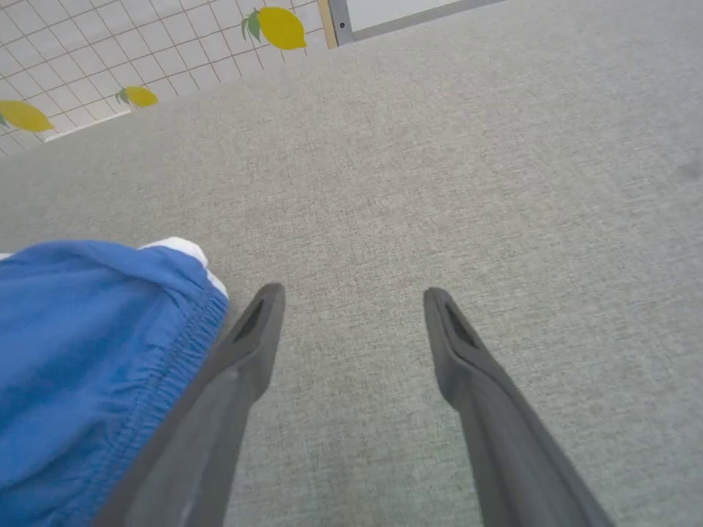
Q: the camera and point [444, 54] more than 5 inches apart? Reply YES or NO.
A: YES
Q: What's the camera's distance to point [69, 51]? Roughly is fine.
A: 26 inches
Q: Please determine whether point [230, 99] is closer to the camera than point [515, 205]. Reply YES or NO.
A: NO
